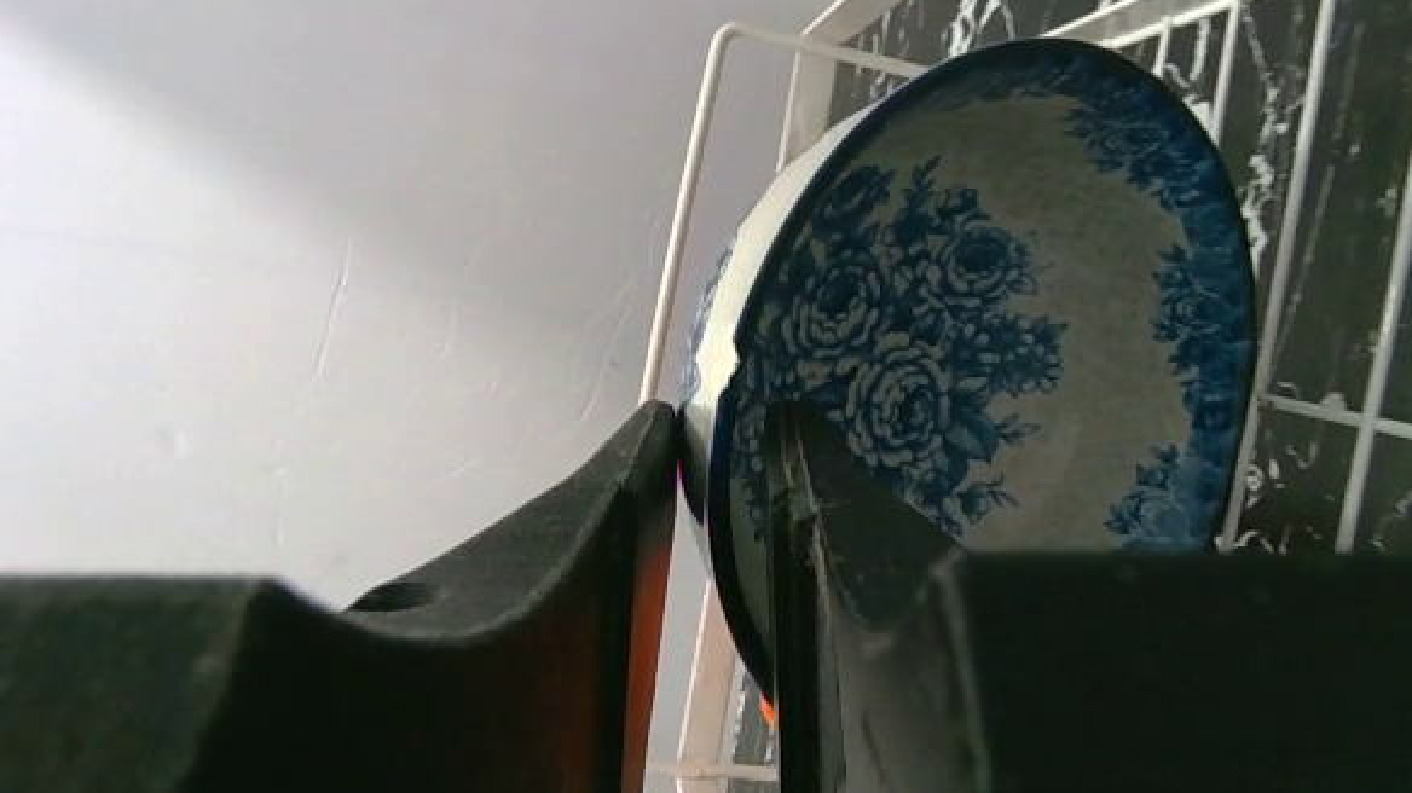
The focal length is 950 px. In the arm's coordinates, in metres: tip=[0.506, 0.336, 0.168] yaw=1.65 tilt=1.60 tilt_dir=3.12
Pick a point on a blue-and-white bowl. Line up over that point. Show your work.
Blue-and-white bowl: pixel (997, 274)
Going straight down, the gripper lands at: (744, 424)
Offset right in the picture: about 0.009 m
Offset up in the picture: about 0.038 m
Picture right, in the arm's axes = (cos(yaw), sin(yaw)) = (cos(1.65), sin(1.65)) = (-0.079, 0.997)
Picture up, in the arm's axes = (-sin(yaw), cos(yaw)) = (-0.997, -0.079)
Move = offset right * picture right + offset up * picture up = 0.009 * (-0.079, 0.997) + 0.038 * (-0.997, -0.079) = (-0.039, 0.006) m
New position = tip + move = (0.506, 0.336) + (-0.039, 0.006) = (0.467, 0.342) m
Length of the move = sqrt((-0.039)^2 + 0.006^2) = 0.039 m
Lined up before moving (within 0.02 m)? 0.039 >= 0.02, so no
